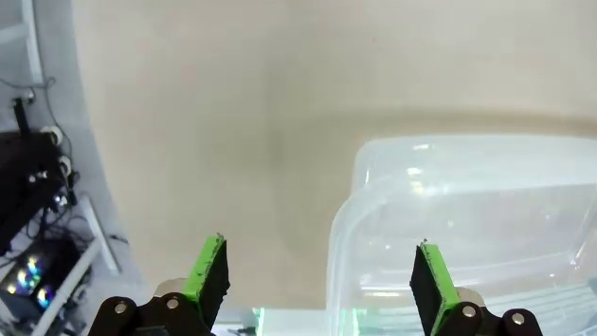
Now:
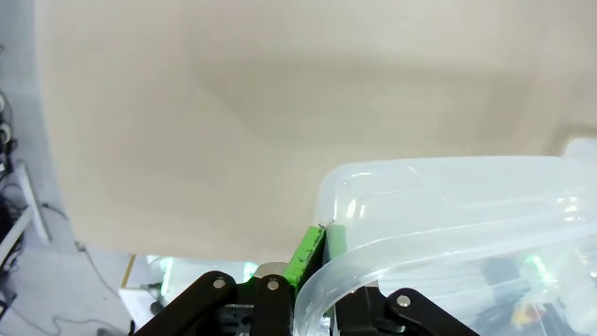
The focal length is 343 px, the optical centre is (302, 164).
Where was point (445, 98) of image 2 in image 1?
[593, 88]
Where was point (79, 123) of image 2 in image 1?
[144, 154]
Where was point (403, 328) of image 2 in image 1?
on the gripper
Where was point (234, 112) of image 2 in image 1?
[357, 124]
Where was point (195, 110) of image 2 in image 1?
[304, 125]
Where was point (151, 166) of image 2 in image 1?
[245, 202]
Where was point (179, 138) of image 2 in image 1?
[283, 163]
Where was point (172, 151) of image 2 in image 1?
[275, 181]
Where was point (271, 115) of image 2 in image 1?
[405, 124]
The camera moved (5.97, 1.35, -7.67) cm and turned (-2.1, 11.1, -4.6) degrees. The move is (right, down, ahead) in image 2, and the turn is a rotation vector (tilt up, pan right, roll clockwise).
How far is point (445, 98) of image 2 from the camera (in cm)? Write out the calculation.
Same point in image 1: (593, 88)
Lens distortion: too large to triangulate
Estimated depth ≈ 33.1 cm
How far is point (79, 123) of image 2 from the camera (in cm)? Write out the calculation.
Same point in image 1: (144, 154)
Lens distortion: too large to triangulate
Estimated depth ≈ 31.0 cm
